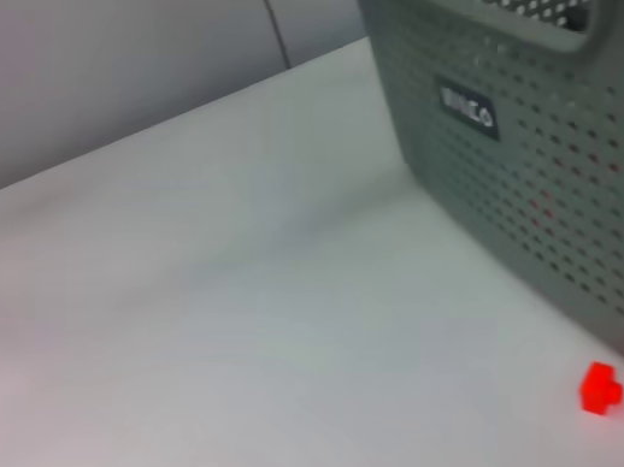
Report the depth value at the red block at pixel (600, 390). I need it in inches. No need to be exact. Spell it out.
twelve inches
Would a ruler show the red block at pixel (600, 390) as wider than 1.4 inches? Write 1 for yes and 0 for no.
0
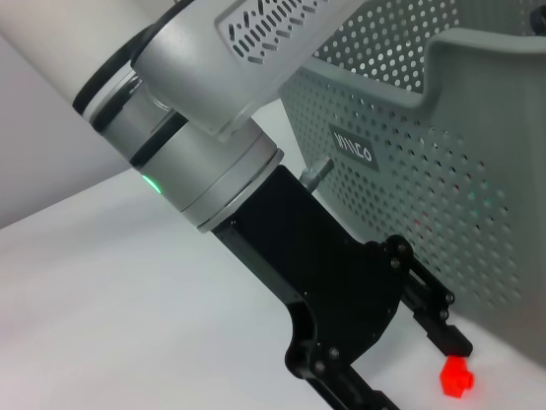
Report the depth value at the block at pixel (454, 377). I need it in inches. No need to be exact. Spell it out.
thirteen inches
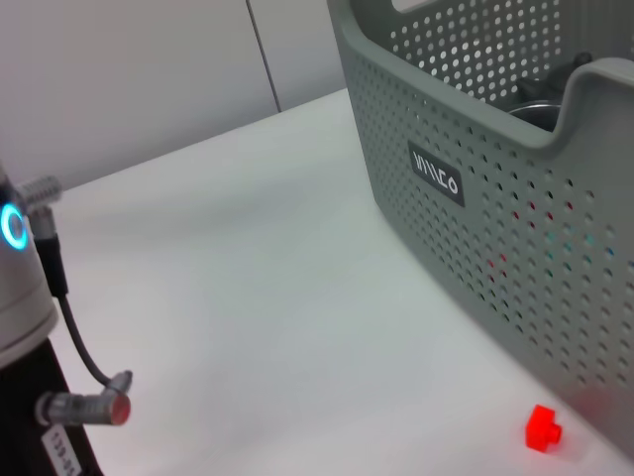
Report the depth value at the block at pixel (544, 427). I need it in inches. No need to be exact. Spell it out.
eleven inches
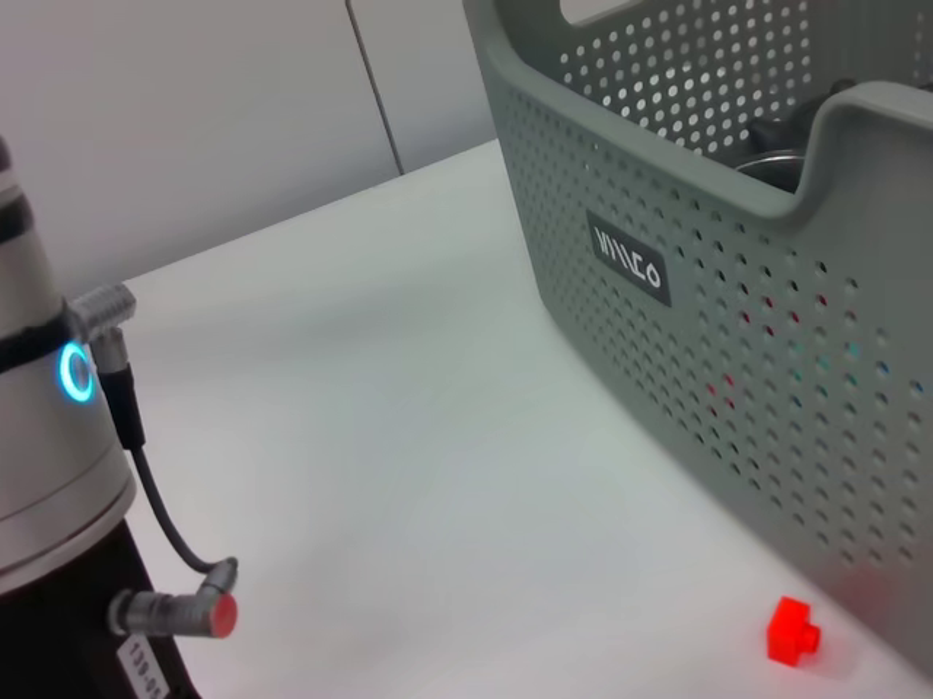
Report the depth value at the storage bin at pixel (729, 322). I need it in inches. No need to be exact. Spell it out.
eleven inches
